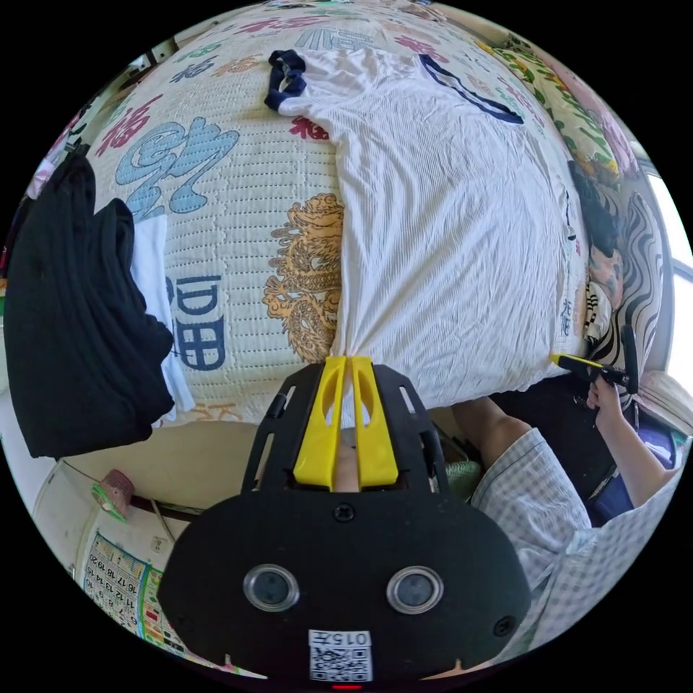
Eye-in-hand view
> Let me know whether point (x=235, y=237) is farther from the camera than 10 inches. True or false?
False.
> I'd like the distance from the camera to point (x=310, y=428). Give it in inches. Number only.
3.0
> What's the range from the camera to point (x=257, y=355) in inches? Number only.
6.1
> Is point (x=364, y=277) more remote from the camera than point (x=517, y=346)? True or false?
False.
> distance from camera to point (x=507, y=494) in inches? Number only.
8.7
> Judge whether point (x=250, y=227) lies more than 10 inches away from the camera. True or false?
False.
